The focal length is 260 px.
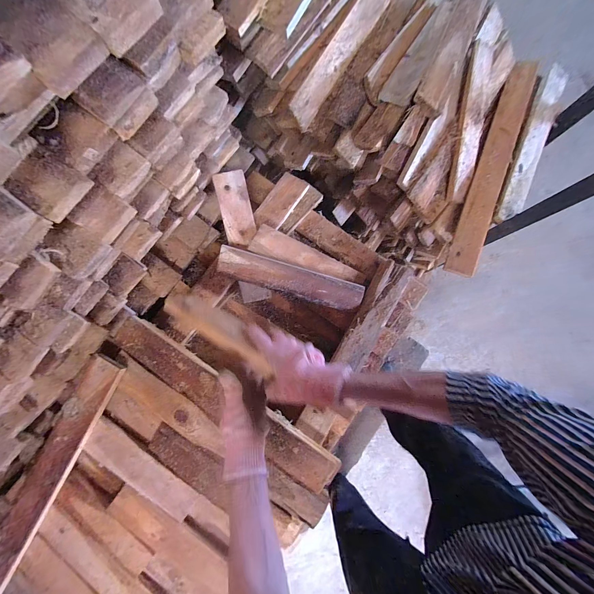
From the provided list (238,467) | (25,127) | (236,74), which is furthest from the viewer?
(236,74)

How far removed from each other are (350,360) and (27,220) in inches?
20.99

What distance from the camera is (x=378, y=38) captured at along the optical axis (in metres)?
0.602

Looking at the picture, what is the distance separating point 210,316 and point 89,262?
18.1cm

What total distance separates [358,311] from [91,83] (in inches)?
20.97

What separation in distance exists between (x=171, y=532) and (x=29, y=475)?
293 mm

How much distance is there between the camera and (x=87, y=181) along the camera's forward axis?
0.306 m

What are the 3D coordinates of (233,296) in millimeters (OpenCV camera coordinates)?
(-149, -2, 615)

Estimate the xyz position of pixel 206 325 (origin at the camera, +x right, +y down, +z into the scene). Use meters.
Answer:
(-0.150, 0.047, 0.434)

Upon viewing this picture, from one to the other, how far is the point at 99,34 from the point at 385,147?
1.667 ft

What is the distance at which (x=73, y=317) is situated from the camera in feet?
1.397

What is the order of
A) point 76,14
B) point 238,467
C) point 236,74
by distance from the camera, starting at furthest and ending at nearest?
1. point 236,74
2. point 238,467
3. point 76,14

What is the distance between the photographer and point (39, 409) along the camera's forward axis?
0.492 meters

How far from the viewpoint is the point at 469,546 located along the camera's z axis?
41.7 centimetres

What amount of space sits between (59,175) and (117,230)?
0.093 m

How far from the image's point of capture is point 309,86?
56.3 cm

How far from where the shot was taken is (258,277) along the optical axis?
55.5cm

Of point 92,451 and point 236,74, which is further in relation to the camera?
point 236,74

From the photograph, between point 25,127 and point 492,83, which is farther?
point 492,83

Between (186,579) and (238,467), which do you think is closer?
(238,467)

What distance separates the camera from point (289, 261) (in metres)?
0.568

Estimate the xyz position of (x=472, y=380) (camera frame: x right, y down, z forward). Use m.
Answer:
(0.213, 0.102, 0.320)

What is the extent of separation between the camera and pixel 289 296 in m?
0.613
